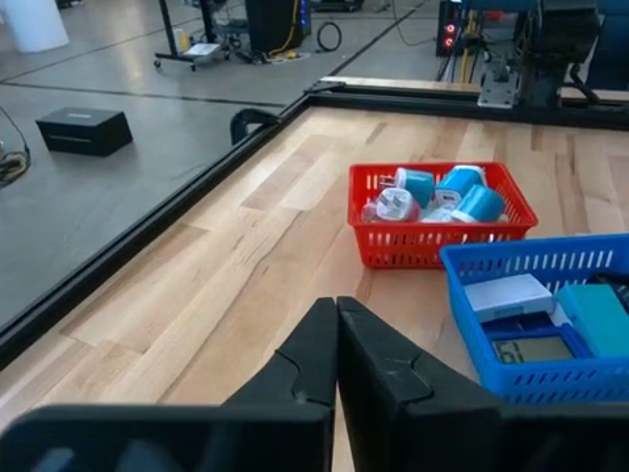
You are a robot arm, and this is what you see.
1. What's the depth to the white block at pixel (508, 295)?
12.3 in
2. Is it the case that the teal block at pixel (602, 318) is closer to the camera than the surface at (97, 242)?
yes
3. What's the depth to the surface at (260, 443)?
1.4 in
4. Give me the range from the camera to the surface at (256, 88).
137.4 in
5. Report the depth value at the surface at (114, 229).
78.2 in
6. What is the direct line distance between the white block at pixel (508, 295) and the teal block at pixel (602, 318)?
2.2 in
7. For this photo, is the surface at (399, 353) or the surface at (430, 203) closer to the camera?
the surface at (399, 353)
8. What distance is the surface at (368, 21) from the camera at?
195.7 in
